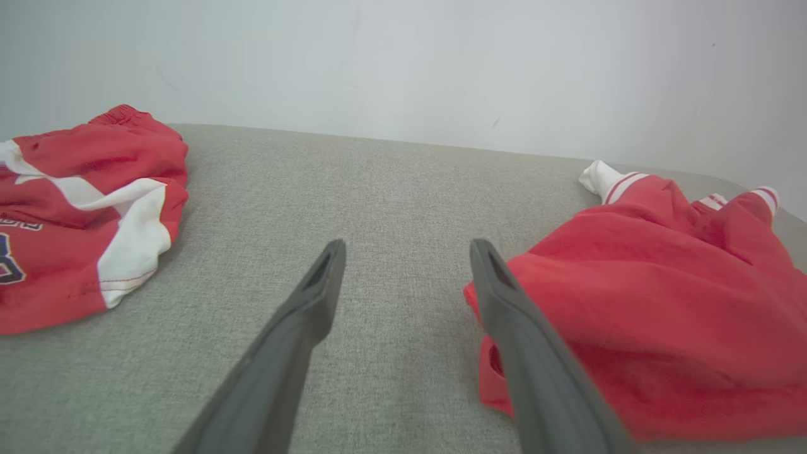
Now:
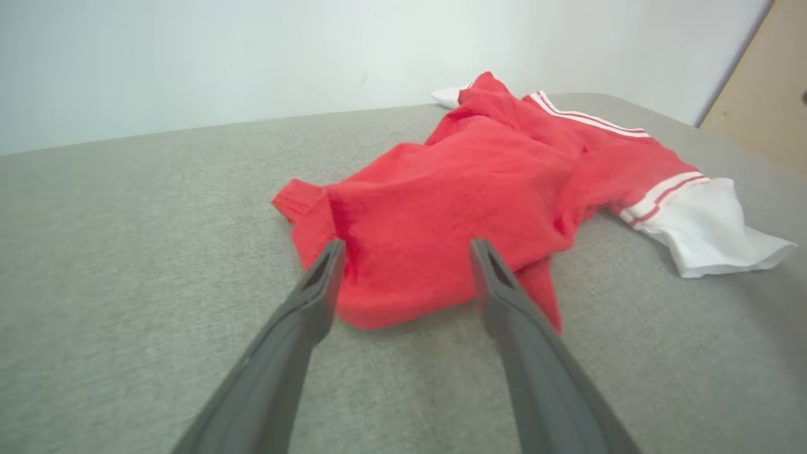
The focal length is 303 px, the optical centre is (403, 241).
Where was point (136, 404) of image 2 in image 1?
[355, 319]
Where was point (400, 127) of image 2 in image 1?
[533, 172]
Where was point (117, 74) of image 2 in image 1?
[311, 83]
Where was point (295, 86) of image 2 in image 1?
[437, 118]
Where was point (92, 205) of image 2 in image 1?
[310, 180]
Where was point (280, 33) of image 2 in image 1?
[440, 74]
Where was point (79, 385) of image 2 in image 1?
hidden
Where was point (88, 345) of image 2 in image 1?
hidden
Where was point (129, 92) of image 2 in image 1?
[314, 98]
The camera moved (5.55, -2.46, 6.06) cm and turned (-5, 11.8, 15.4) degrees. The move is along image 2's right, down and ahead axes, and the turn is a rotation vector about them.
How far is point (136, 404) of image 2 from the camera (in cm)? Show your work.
In image 1: (355, 319)
Lens distortion: too large to triangulate
Depth ≈ 11.9 cm
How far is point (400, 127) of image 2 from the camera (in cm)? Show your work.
In image 1: (533, 172)
Lens distortion: small
With the camera's turn undone = (533, 172) rotated by (5, -11.8, -15.4) degrees = (442, 125)
Shift in x = 442 − 400 = 42 px
Pixels from centre = 442 − 403 = 39 px
Depth = (focal length × move right − pixels from centre × move ahead) / shift = (303 × 5.55 − 39 × 6.06) / 42 = (1681.65 − 236.34) / 42 = 1445.31 / 42 = 34.4 cm
